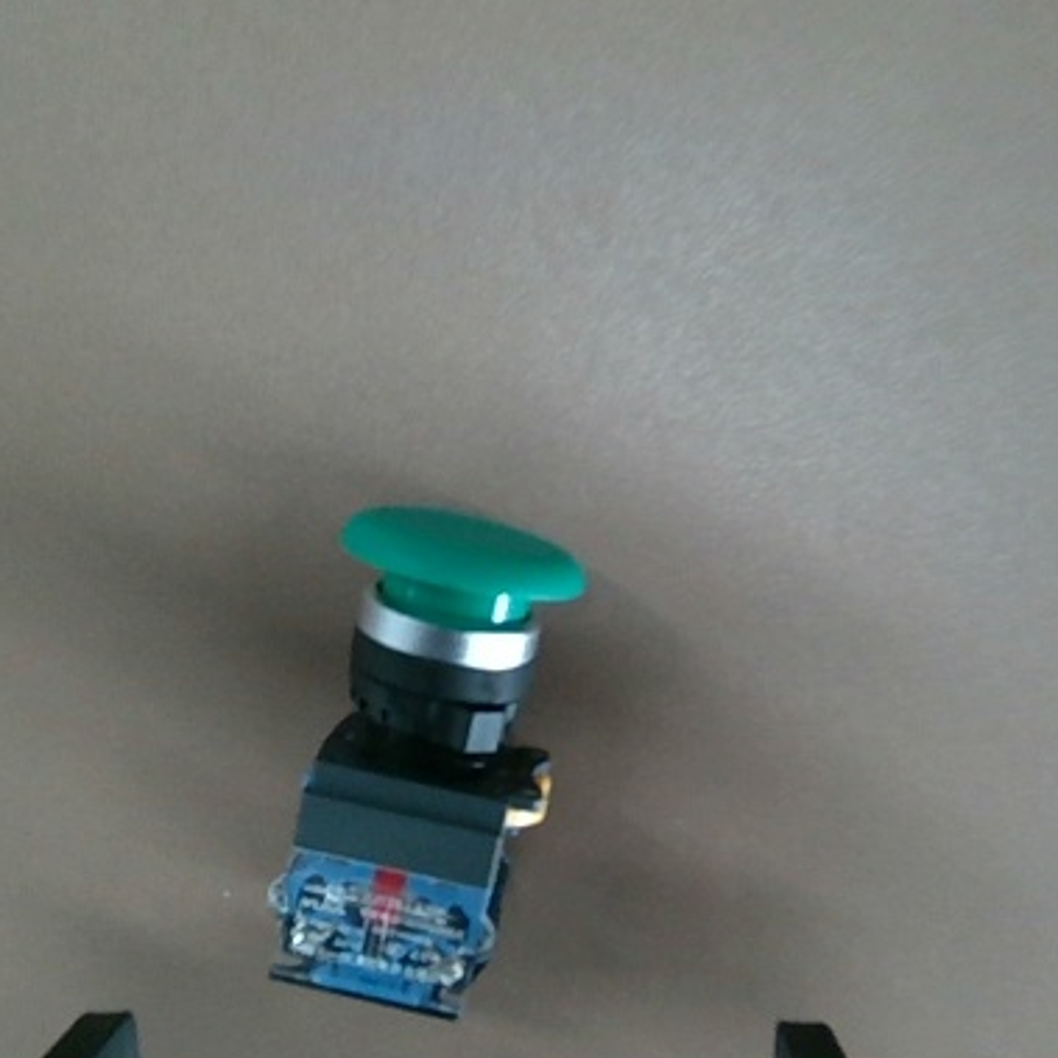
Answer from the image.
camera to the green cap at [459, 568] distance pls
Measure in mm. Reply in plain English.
The depth of the green cap at [459, 568] is 158 mm.
